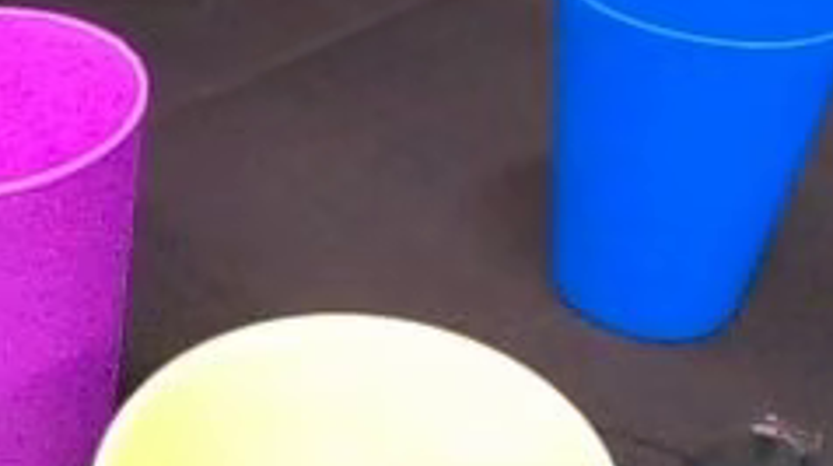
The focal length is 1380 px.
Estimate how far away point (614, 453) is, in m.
0.281
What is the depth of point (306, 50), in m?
0.423
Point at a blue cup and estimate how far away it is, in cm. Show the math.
Pixel: (659, 218)
Endpoints: (554, 126), (817, 126)
Size in pixels = 817 − 554 = 263 px
Real size ≈ 5.3 cm
Distance from the camera = focal length × real size ÷ size in pixels = 1380 × 5.3 ÷ 263 = 27.8 cm
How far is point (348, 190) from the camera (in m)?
0.361
